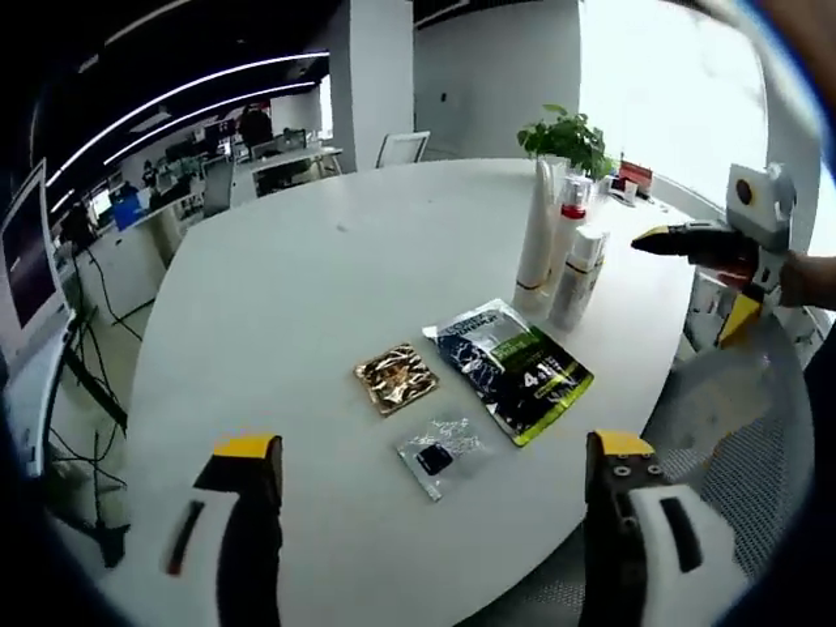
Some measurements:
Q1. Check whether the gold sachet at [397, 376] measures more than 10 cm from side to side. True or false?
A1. false

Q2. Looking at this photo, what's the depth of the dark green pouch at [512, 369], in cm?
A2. about 25.7 cm

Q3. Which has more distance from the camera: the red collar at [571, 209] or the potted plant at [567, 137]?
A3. the potted plant

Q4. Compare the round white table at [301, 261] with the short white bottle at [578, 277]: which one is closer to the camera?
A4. the short white bottle

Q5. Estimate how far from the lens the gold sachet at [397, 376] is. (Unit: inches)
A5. about 10.1 in

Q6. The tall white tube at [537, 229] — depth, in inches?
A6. about 10.4 in

